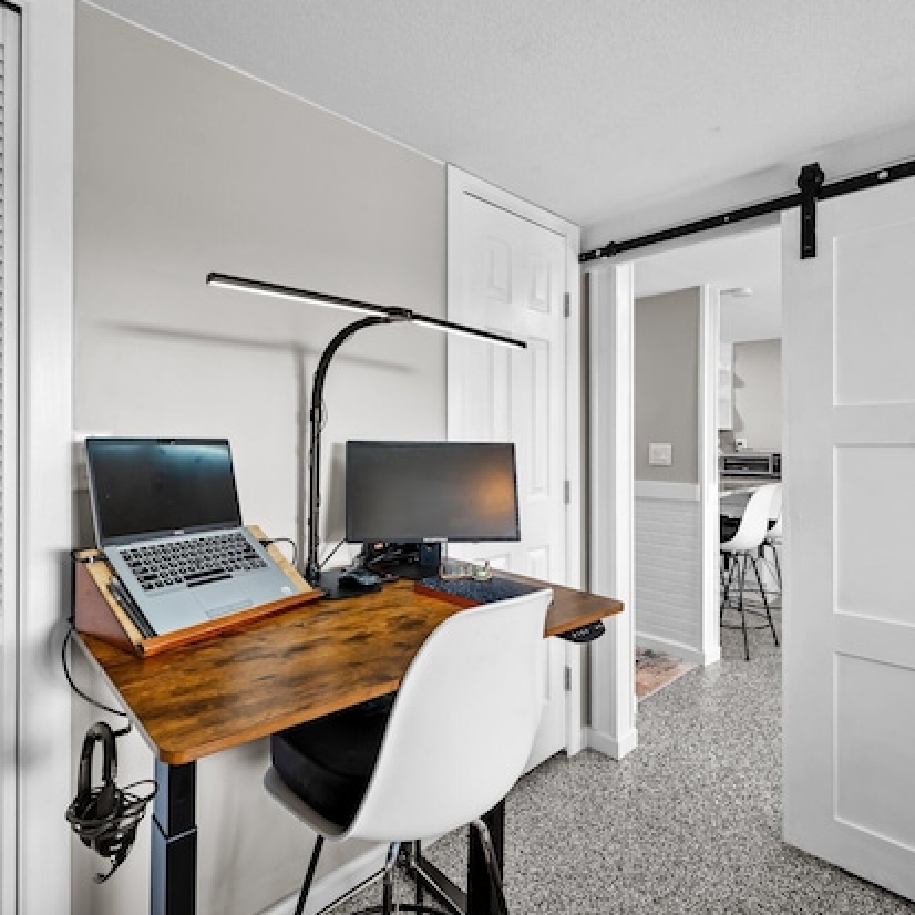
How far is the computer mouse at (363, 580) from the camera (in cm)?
158.8
